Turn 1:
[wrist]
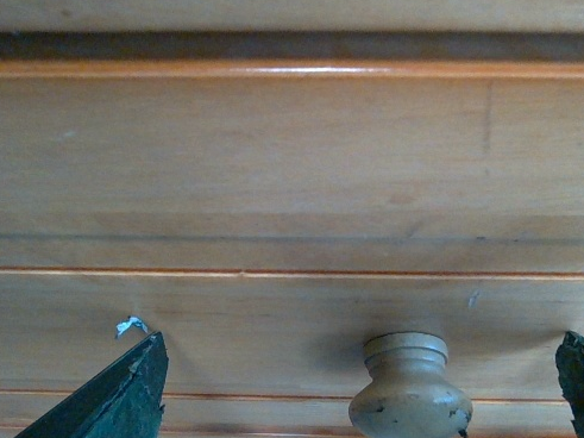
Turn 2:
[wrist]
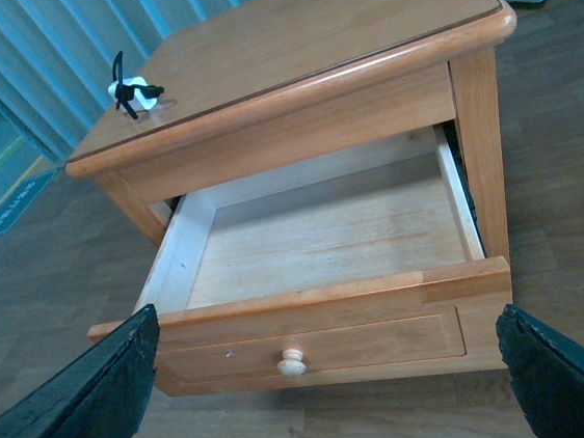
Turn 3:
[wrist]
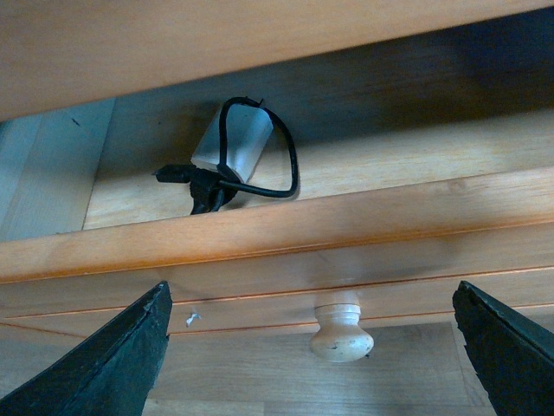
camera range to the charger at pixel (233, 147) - 21.1 cm.
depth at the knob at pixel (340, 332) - 12.5 cm.
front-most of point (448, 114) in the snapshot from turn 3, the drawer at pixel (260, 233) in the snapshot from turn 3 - The drawer at pixel (260, 233) in the snapshot from turn 3.
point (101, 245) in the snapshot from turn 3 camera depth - 9.6 cm.
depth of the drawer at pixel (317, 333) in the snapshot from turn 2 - 34.7 cm.
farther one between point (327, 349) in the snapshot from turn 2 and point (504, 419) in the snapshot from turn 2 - Point (504, 419) in the snapshot from turn 2.
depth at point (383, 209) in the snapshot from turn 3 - 8.3 cm.
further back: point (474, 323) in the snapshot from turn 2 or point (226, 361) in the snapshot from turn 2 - Point (226, 361) in the snapshot from turn 2.
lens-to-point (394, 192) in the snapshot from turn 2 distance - 51.7 cm.
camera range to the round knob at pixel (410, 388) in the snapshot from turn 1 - 8.9 cm.
